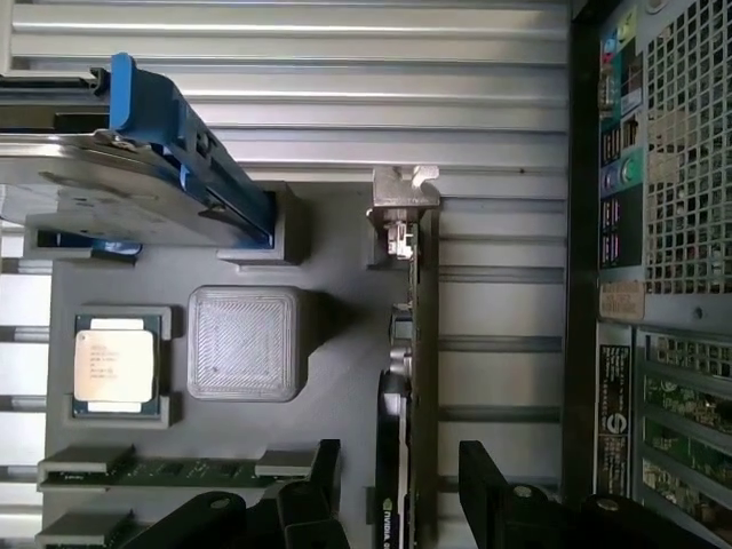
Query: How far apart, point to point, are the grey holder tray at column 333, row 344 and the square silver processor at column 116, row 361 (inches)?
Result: 4.4 inches
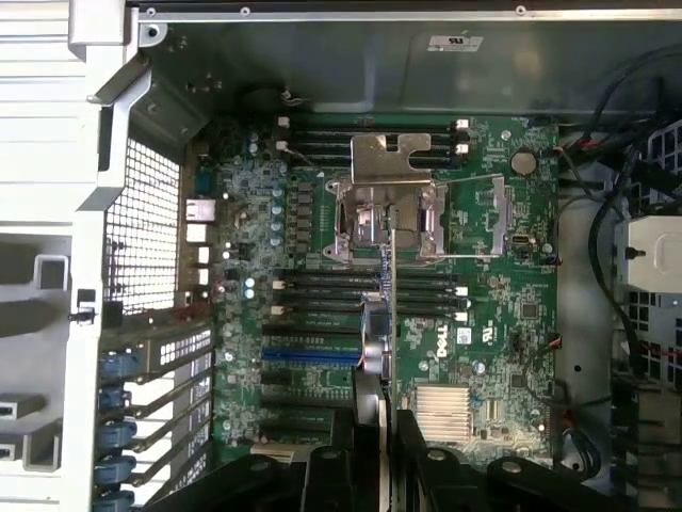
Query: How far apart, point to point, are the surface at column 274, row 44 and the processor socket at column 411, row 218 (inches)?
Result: 6.7 inches
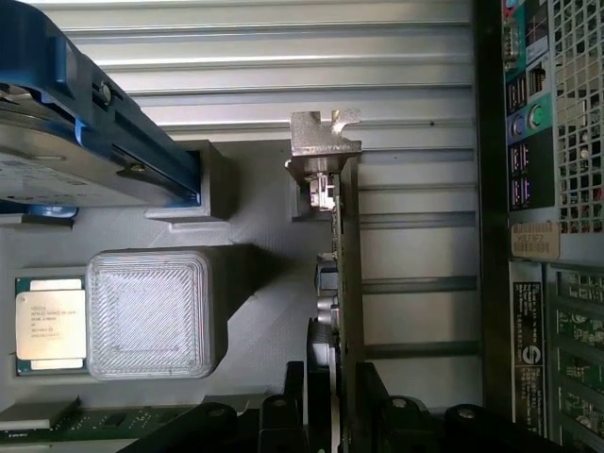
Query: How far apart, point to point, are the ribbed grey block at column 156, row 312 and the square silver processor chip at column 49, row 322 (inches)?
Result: 6.4 inches
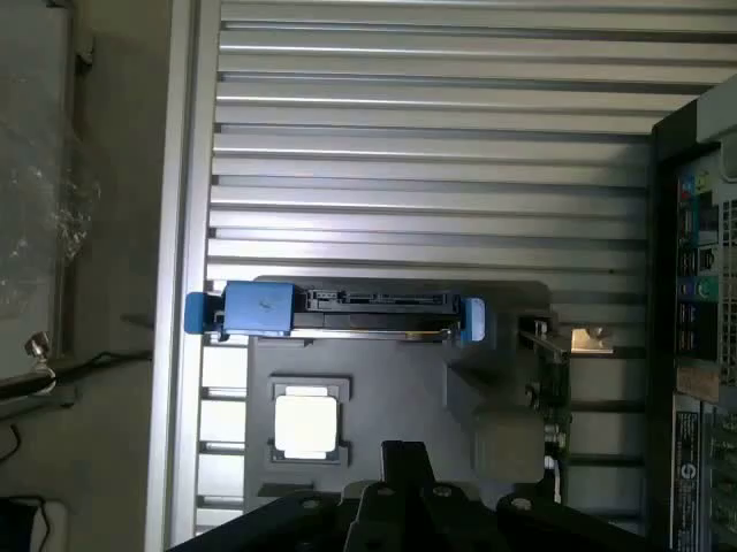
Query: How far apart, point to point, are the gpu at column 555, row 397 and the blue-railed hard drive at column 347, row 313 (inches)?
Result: 5.9 inches
